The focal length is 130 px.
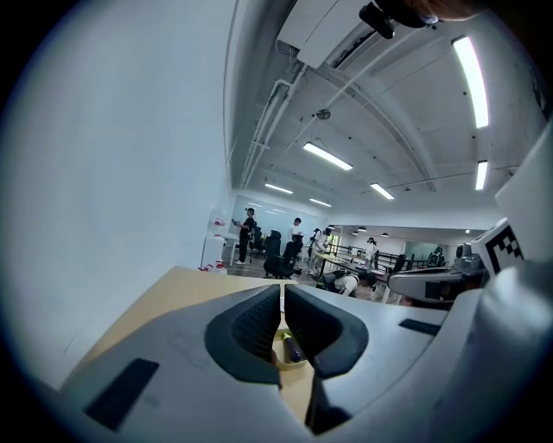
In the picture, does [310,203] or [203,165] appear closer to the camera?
[203,165]

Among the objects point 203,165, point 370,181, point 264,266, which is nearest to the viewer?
point 203,165

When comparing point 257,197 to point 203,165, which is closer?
point 203,165

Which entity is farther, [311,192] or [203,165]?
[311,192]

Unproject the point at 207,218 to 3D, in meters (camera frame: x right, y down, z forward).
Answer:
(-1.028, -0.037, 1.779)

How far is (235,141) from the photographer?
2065mm

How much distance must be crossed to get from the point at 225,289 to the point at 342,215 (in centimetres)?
497.4

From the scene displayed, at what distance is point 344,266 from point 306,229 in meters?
2.65

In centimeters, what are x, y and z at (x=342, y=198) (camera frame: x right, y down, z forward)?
(257.6, -89.7, 485.7)

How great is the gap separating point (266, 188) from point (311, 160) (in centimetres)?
188.1

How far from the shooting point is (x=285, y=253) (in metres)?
2.78

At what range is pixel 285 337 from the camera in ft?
1.35

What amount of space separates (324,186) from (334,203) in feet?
2.73

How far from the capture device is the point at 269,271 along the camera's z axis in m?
2.34

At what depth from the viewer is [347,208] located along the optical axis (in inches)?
187.35

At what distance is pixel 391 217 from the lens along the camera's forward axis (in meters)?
3.85

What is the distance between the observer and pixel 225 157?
70.55 inches

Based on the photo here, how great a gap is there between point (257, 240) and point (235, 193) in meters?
1.89

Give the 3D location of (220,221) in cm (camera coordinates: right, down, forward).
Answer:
(-88.6, 0.1, 192.7)

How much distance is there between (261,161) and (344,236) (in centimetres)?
461.0

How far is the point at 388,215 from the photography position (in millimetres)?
3952

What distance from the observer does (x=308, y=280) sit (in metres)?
3.11

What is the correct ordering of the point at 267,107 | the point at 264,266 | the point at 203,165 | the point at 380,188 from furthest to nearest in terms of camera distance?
the point at 380,188
the point at 264,266
the point at 267,107
the point at 203,165
